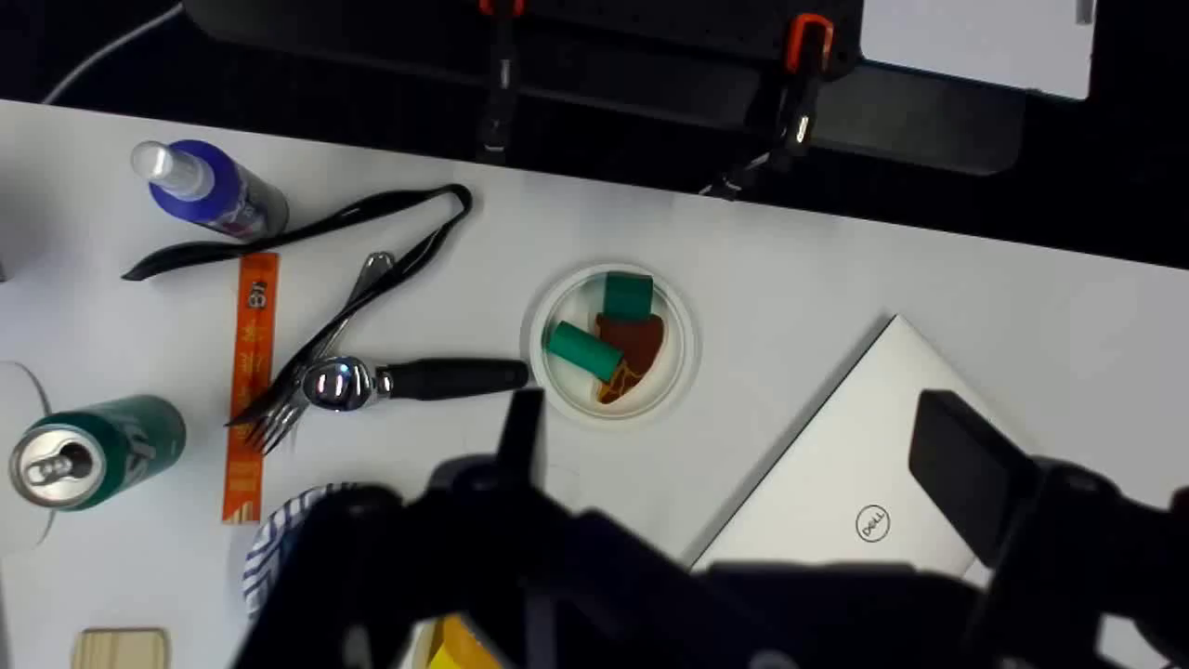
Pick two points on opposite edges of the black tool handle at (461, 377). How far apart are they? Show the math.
Real size ≈ 12.5 cm
Edge pixels: (377, 382), (528, 374)
Apparent size = √((528 − 377)² + (382 − 374)²) = 151 px
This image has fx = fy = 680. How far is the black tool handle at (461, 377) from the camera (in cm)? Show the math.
Depth = focal length × real size ÷ apparent size = 680 × 12.5 ÷ 151 = 56.3 cm
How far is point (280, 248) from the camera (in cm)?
56.5
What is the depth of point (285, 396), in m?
0.549
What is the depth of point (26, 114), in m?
0.531
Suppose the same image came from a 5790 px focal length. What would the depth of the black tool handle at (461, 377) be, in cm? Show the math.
Depth = focal length × real size ÷ apparent size = 5790 × 12.5 ÷ 151 = 479.3 cm
